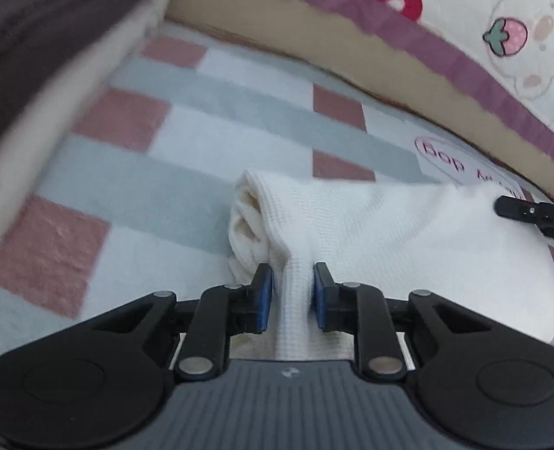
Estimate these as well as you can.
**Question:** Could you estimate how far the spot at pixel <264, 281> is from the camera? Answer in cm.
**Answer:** 12.2 cm

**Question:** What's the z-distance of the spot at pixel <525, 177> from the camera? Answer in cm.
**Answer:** 50.7 cm

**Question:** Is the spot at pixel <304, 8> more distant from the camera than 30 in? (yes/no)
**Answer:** no

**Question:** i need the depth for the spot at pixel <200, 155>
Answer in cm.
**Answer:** 24.5 cm

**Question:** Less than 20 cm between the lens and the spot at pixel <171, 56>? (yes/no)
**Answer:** no

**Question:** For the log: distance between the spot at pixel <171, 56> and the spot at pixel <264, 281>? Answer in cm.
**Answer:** 29.5 cm

